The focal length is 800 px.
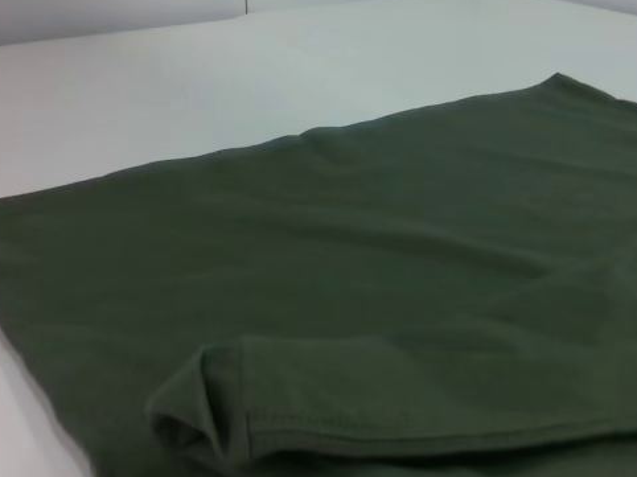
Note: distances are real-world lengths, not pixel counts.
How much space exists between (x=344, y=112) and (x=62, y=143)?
0.21 metres

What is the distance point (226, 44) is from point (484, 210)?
47.3cm

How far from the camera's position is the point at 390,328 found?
353 mm

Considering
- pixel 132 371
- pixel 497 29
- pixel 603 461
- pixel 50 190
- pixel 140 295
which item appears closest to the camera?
pixel 603 461

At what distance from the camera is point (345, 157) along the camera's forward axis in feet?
1.78

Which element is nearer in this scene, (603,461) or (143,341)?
(603,461)

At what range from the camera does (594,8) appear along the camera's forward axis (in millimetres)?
1036

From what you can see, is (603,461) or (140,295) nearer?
(603,461)

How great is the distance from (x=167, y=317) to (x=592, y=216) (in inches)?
9.59

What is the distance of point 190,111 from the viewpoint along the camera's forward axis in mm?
648

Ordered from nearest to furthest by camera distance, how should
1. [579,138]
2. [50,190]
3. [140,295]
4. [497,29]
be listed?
[140,295], [50,190], [579,138], [497,29]

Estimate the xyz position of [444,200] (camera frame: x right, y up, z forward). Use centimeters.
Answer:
(7.5, 2.3, 47.8)

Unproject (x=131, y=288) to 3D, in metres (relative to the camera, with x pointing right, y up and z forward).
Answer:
(-0.090, -0.024, 0.390)

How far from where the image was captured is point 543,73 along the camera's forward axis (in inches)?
29.73

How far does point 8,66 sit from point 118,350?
1.703ft

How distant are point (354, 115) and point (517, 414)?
386 millimetres

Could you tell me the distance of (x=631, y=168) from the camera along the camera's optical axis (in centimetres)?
51.8

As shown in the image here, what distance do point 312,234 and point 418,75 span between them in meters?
0.35

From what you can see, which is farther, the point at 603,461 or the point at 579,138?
the point at 579,138

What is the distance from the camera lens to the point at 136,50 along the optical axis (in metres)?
0.82

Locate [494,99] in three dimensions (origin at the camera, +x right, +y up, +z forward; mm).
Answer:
(145, 114, 663)

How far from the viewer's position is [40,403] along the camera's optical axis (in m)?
0.31

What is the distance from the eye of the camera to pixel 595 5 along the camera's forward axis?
1.05 m
